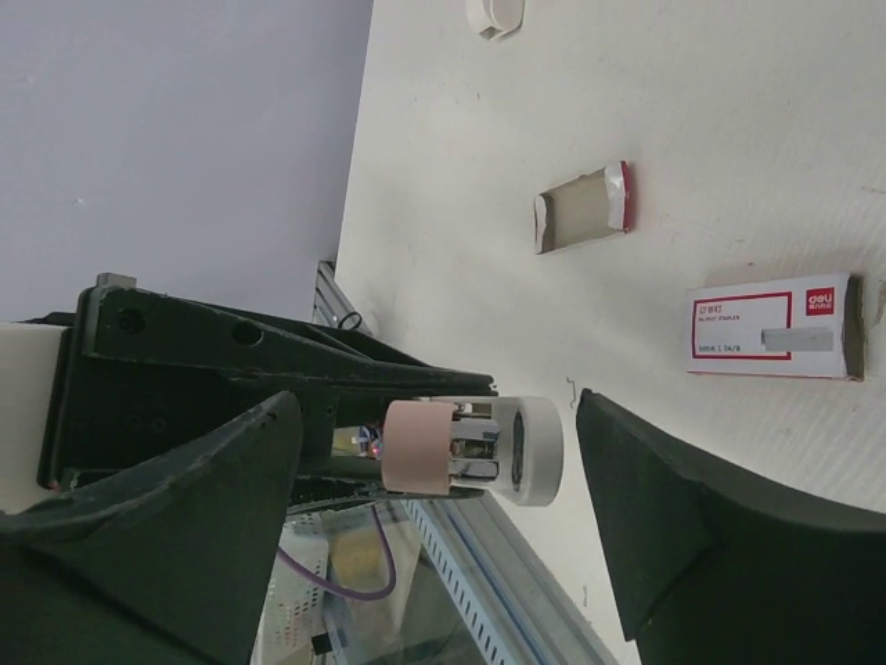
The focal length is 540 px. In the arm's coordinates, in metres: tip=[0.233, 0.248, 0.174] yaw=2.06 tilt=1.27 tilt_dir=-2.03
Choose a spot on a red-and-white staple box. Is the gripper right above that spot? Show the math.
Red-and-white staple box: pixel (775, 326)
Going straight down, the gripper lands at: (773, 380)
Offset right in the image ≈ 0.010 m
Offset up in the image ≈ 0.022 m
Image right, in the arm's axes = (cos(yaw), sin(yaw)) = (cos(2.06), sin(2.06)) = (-0.470, 0.883)
Image up, in the arm's axes = (-sin(yaw), cos(yaw)) = (-0.883, -0.470)
Move = offset right * image right + offset up * image up = 0.010 * (-0.470, 0.883) + 0.022 * (-0.883, -0.470) = (-0.024, -0.002) m
Target = tip + move = (0.233, 0.248) + (-0.024, -0.002) = (0.209, 0.246) m
Length of the move = sqrt((-0.024)^2 + (-0.002)^2) = 0.024 m
Lined up (within 0.02 m)? 0.024 >= 0.02, so no
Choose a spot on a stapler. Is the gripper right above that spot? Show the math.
Stapler: pixel (471, 446)
Going straight down, the gripper lands at: (773, 380)
Offset right in the image ≈ 0.012 m, ignoring height (the point only appears left of the landing spot because of the viewpoint)
Offset up in the image ≈ -0.011 m
Image right, in the arm's axes = (cos(yaw), sin(yaw)) = (cos(2.06), sin(2.06)) = (-0.470, 0.883)
Image up, in the arm's axes = (-sin(yaw), cos(yaw)) = (-0.883, -0.470)
Move = offset right * image right + offset up * image up = 0.012 * (-0.470, 0.883) + (-0.011) * (-0.883, -0.470) = (0.004, 0.016) m
Target = tip + move = (0.233, 0.248) + (0.004, 0.016) = (0.237, 0.264) m
Length of the move = sqrt(0.004^2 + 0.016^2) = 0.016 m
Lined up (within 0.02 m)? 0.016 < 0.02, so yes
